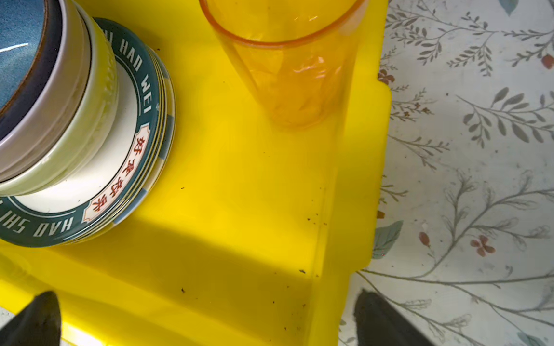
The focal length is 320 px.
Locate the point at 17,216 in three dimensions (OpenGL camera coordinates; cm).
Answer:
(-21.8, -3.6, -24.3)

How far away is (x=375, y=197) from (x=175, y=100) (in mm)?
191

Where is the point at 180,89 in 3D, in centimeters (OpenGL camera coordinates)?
(-9.3, 7.4, -29.3)

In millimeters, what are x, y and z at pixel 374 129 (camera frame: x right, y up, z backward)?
(47, 21, -175)

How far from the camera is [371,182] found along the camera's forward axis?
17.1 centimetres

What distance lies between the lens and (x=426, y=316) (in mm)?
249

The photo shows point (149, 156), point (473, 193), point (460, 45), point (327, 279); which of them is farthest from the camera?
point (460, 45)

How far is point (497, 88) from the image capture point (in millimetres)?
272

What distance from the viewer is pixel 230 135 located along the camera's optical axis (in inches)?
11.00

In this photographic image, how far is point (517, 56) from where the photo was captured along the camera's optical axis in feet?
0.902

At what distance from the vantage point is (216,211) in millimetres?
269

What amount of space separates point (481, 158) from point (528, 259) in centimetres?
6.2

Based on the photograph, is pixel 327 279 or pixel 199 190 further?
pixel 199 190

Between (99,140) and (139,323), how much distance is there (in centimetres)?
12.0

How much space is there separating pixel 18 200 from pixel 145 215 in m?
0.113

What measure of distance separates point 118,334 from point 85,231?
89 mm

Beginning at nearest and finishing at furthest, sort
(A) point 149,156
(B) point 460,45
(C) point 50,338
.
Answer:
(C) point 50,338, (A) point 149,156, (B) point 460,45

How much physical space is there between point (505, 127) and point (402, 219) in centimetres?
9.5

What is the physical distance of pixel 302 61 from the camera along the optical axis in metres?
0.151

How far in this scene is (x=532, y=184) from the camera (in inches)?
10.16

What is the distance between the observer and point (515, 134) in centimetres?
26.5

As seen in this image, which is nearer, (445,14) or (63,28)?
(63,28)

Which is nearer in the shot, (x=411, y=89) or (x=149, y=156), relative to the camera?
(x=149, y=156)
